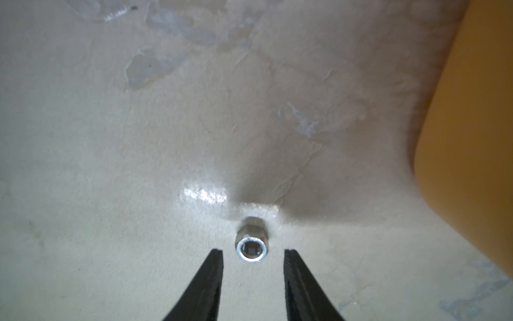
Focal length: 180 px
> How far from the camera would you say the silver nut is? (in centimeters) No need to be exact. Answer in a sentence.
The silver nut appears at a camera distance of 11 centimetres.
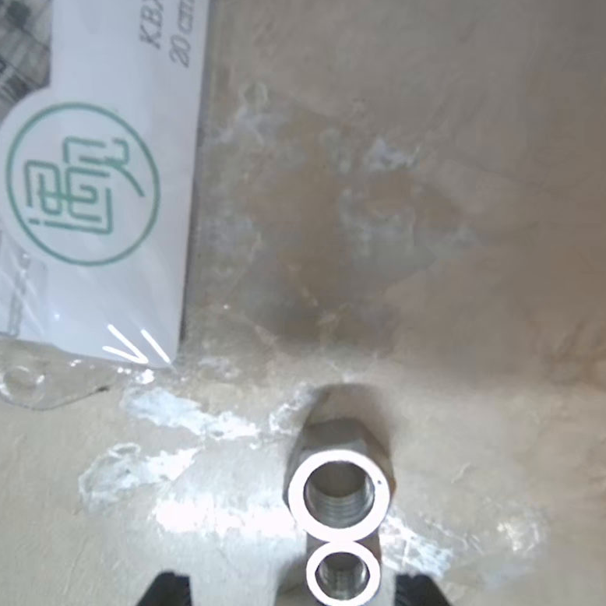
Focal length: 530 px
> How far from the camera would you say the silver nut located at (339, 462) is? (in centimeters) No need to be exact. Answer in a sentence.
The silver nut located at (339, 462) appears at a camera distance of 13 centimetres.
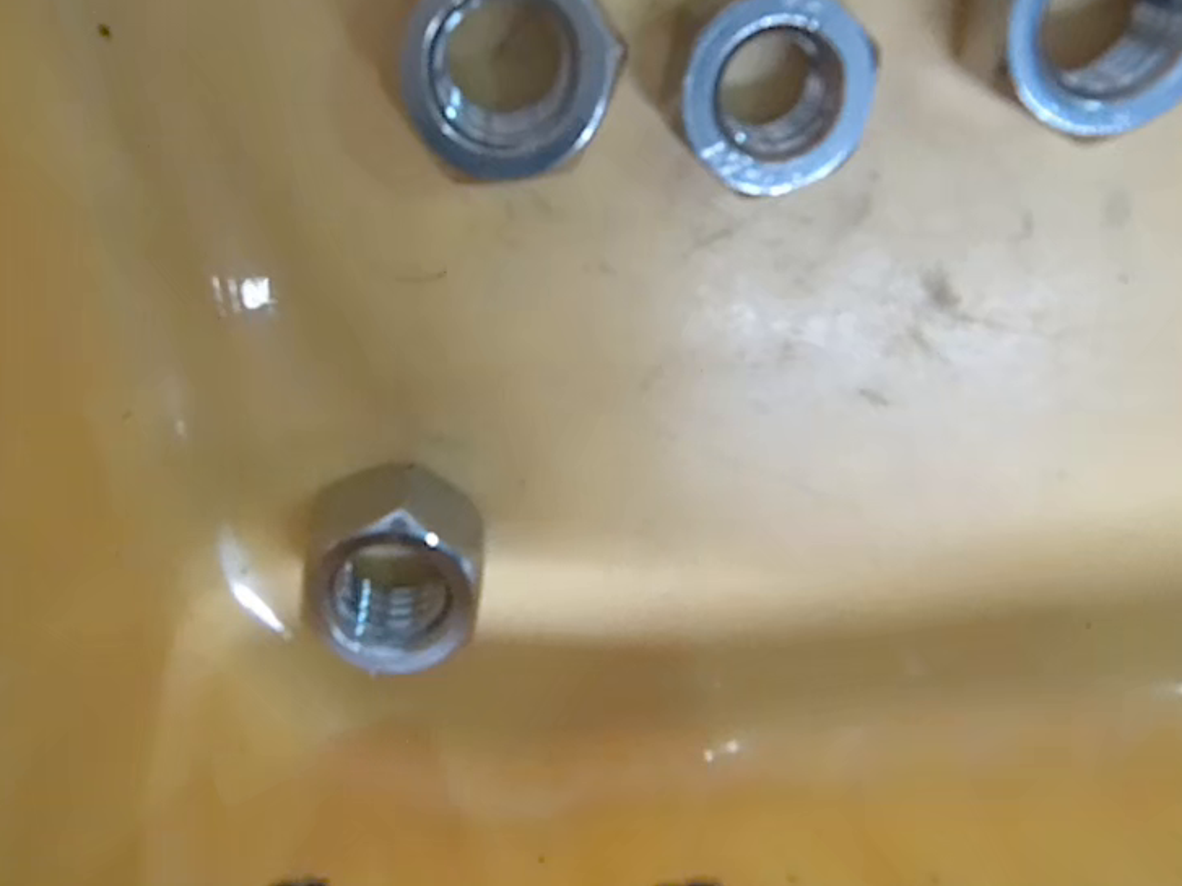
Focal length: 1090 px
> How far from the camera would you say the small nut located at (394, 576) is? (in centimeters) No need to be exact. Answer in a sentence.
The small nut located at (394, 576) appears at a camera distance of 13 centimetres.
